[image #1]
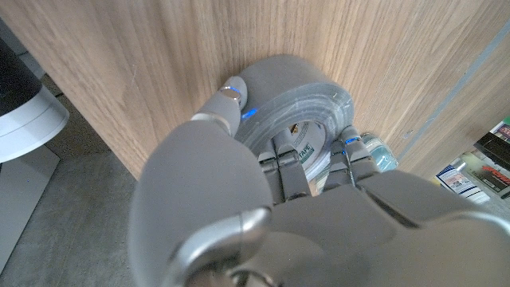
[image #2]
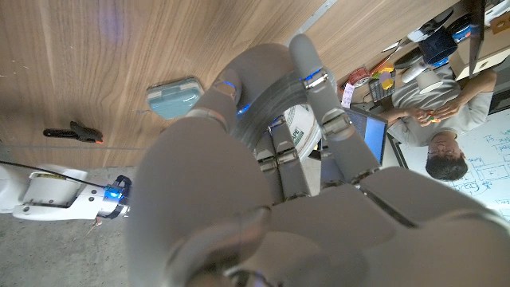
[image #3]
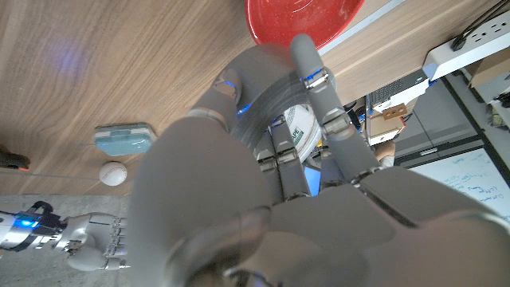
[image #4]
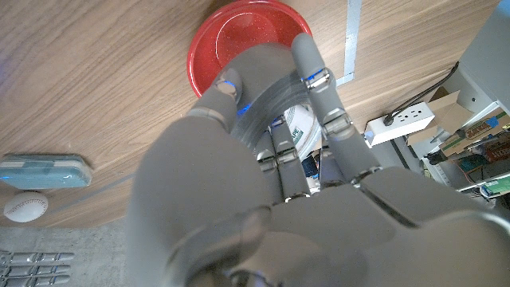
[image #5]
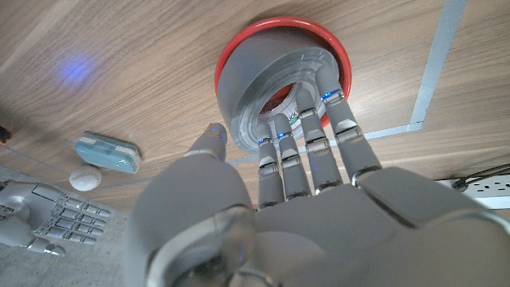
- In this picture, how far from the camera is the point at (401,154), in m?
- That's 0.364 metres.
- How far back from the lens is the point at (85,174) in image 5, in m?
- Depth: 0.525 metres.
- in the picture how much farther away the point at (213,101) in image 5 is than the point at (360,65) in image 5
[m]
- 0.072 metres.
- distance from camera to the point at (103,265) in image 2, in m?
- The point at (103,265) in image 2 sits about 0.703 metres away.
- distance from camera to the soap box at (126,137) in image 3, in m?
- The soap box at (126,137) in image 3 sits about 0.421 metres away.
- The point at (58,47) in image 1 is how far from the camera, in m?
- Depth: 0.105 metres.
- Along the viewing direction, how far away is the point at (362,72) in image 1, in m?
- The point at (362,72) in image 1 sits about 0.174 metres away.
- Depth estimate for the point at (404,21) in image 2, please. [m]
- 0.436 metres, roughly.
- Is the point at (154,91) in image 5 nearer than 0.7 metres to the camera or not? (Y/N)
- Y
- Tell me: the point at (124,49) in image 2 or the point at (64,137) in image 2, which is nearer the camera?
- Closer: the point at (124,49) in image 2
